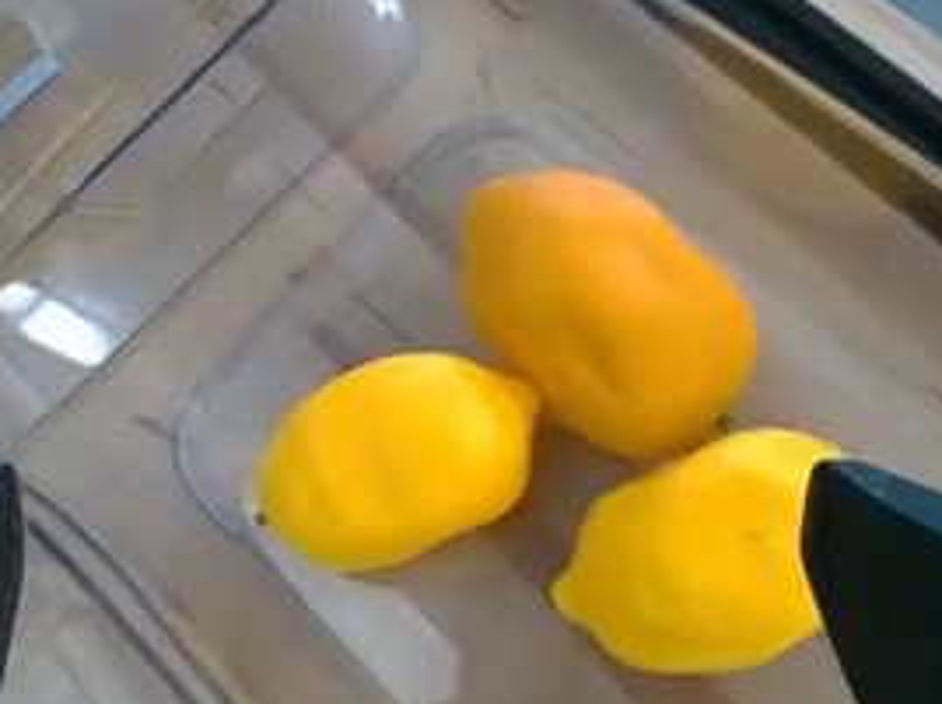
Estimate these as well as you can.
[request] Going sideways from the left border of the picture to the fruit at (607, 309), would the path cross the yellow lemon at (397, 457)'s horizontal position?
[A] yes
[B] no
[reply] A
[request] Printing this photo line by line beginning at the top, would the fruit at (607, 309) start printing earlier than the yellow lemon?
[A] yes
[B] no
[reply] A
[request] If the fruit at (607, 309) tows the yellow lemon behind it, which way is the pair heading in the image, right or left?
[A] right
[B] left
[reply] A
